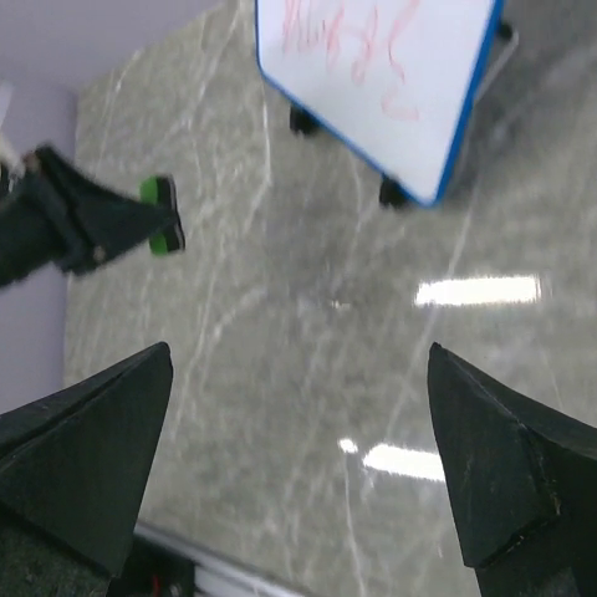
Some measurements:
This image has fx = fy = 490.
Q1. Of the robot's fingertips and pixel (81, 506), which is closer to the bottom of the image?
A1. Pixel (81, 506).

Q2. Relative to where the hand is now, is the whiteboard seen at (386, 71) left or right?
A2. Right.

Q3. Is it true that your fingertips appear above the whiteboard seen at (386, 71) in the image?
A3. No.

